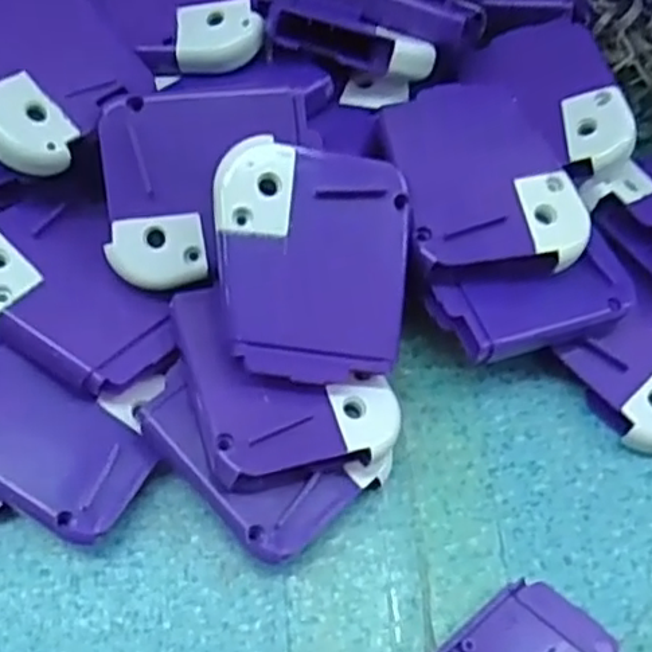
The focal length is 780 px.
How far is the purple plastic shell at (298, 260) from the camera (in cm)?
20.7
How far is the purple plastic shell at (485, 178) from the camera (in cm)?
23.1
